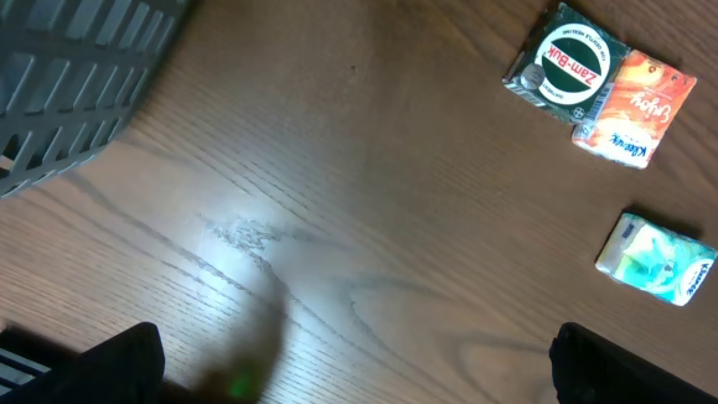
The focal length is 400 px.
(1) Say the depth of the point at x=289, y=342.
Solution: approximately 35.6 centimetres
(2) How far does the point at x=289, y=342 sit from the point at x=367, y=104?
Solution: approximately 21.6 centimetres
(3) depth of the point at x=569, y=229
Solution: approximately 34.3 centimetres
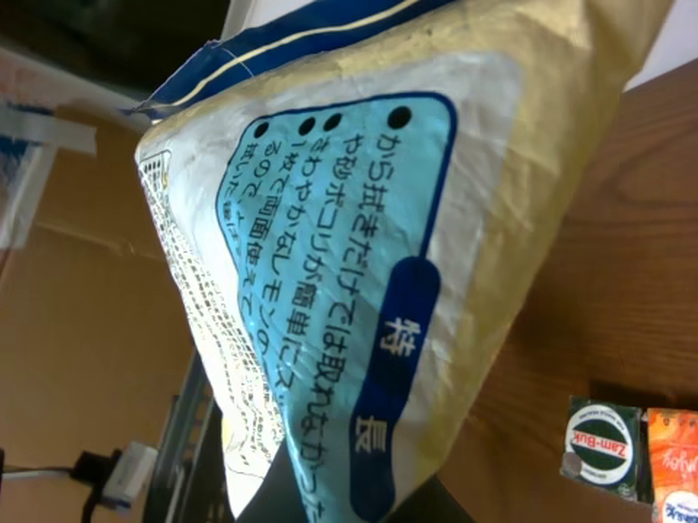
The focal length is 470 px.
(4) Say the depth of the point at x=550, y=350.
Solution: approximately 45.1 centimetres
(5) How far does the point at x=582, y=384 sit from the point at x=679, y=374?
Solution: approximately 8.2 centimetres
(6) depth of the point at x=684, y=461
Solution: approximately 29.1 centimetres
